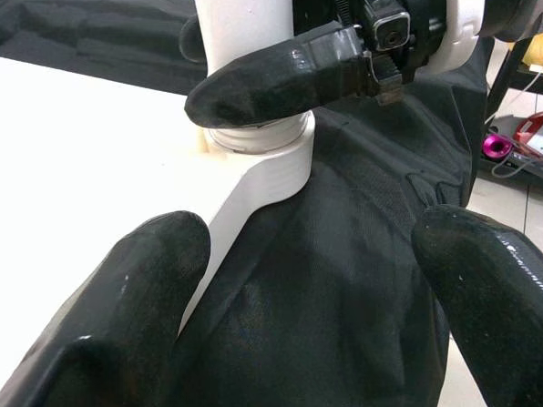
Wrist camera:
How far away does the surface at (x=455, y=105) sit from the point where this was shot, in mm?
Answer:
231 mm
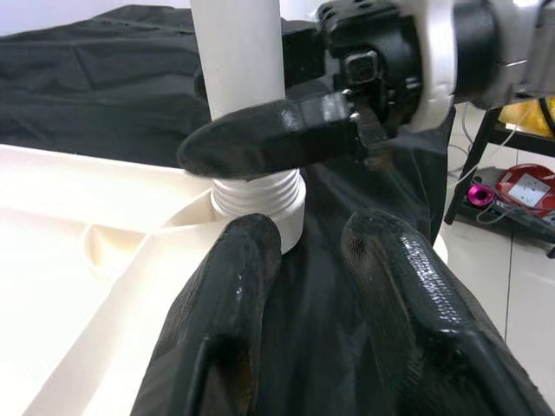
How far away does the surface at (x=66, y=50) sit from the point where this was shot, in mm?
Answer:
416 mm
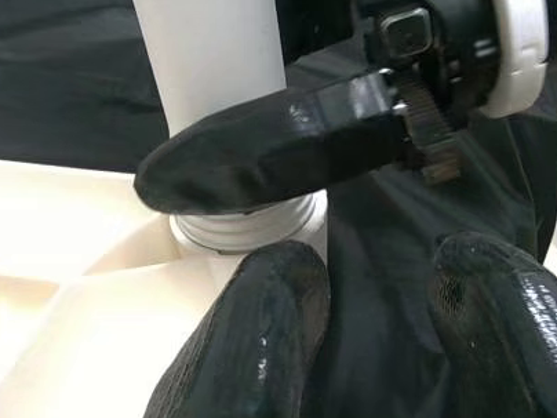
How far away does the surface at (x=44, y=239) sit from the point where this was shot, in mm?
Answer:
196 mm
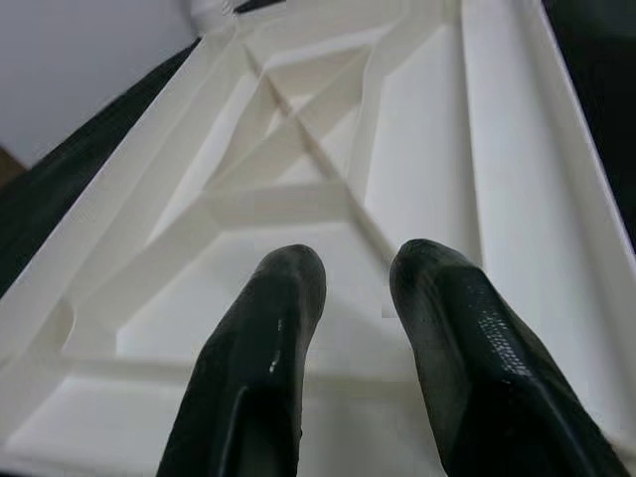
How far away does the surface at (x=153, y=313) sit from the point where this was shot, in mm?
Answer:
181 mm
